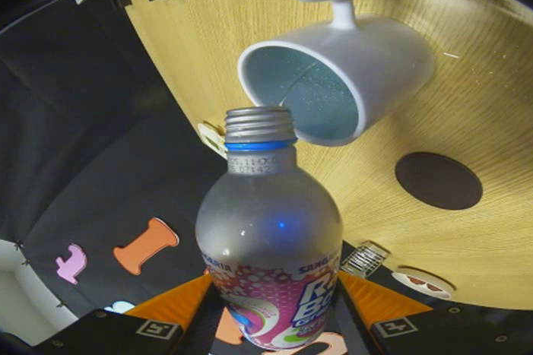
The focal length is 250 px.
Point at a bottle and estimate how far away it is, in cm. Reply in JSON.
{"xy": [268, 221], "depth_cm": 8.6}
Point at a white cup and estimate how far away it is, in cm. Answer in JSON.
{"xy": [345, 65], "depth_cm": 6.8}
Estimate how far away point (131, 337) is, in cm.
6.2
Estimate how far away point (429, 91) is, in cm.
11.2
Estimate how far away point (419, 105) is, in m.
0.127
